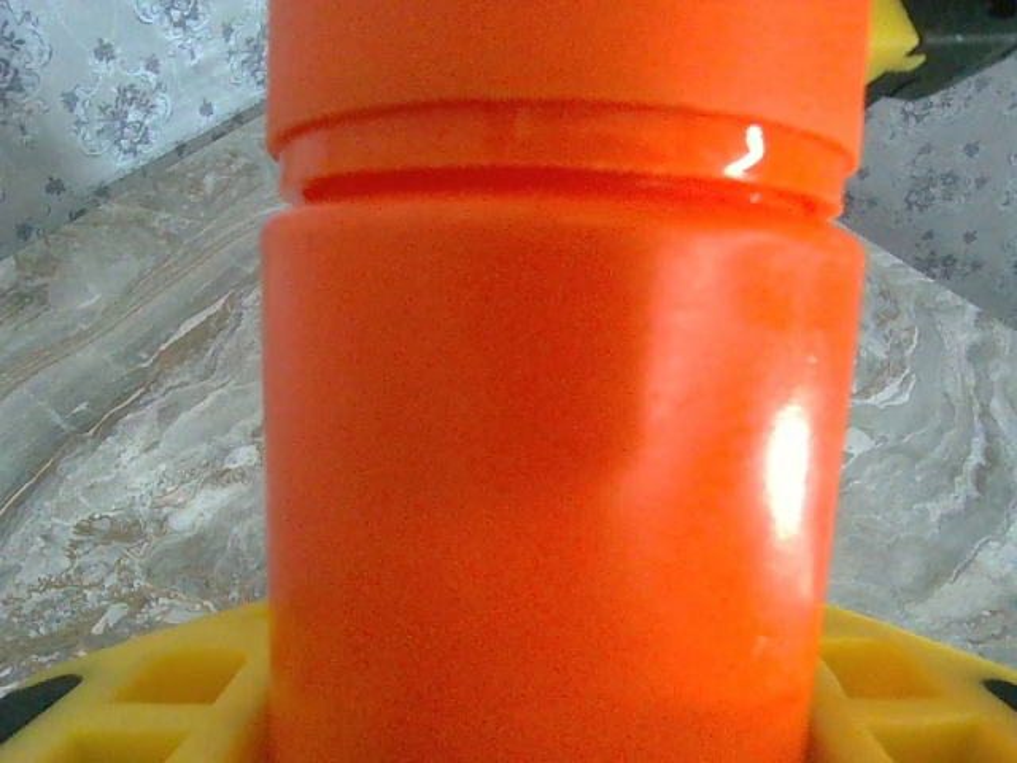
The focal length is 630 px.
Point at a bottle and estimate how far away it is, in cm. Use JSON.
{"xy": [558, 477], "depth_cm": 4.8}
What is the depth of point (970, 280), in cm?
61.3
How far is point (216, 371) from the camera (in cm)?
35.9
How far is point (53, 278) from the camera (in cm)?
36.4
